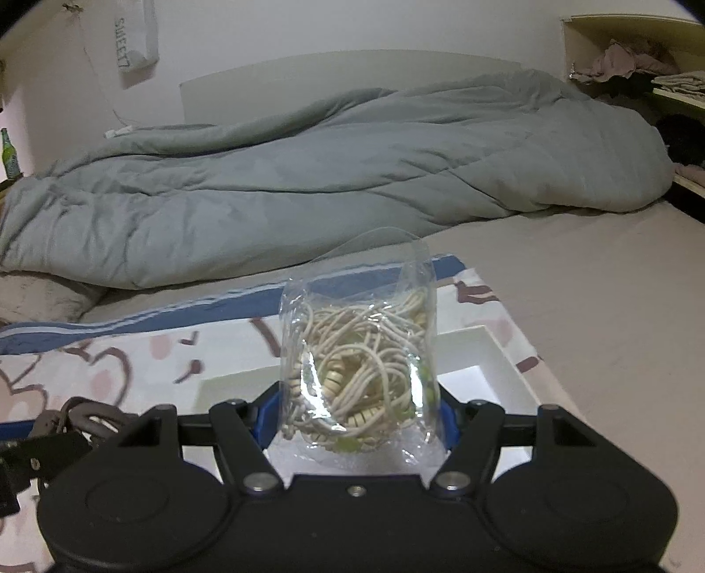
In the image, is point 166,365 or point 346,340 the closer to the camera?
point 346,340

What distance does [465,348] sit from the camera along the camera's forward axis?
0.964ft

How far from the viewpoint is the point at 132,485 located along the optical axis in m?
0.045

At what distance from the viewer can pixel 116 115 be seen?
0.728m

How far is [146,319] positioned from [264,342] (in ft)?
0.735

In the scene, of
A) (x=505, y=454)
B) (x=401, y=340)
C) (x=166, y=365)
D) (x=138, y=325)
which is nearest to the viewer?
(x=401, y=340)

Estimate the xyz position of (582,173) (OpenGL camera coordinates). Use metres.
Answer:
(0.487, 0.292, -0.553)

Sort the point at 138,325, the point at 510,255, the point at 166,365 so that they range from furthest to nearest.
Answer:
the point at 510,255 → the point at 138,325 → the point at 166,365

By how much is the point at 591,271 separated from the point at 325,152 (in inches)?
19.71

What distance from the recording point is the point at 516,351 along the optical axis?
28.4cm

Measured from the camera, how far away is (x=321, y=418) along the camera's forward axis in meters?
0.113

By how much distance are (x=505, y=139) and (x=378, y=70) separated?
0.515m

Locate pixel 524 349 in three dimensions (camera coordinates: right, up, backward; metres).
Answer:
(0.157, -0.040, -0.282)

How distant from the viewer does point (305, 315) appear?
0.439 ft

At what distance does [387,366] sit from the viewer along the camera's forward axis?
11.8cm

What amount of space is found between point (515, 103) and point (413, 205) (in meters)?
0.558

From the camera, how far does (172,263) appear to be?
19.40 inches

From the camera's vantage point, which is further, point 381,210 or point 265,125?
point 265,125

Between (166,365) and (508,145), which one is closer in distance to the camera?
(166,365)

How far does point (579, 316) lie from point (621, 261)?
0.710ft

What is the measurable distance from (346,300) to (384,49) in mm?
1037

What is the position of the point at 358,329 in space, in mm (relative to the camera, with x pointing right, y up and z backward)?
(0, -9, -126)

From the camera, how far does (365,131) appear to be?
23.89 inches
